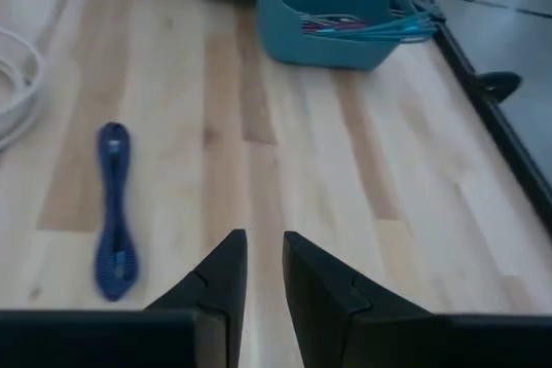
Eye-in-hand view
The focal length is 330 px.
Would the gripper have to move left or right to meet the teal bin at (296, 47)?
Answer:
right
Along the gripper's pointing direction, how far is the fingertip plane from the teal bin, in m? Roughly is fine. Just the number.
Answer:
0.36
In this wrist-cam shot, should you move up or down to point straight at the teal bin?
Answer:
up
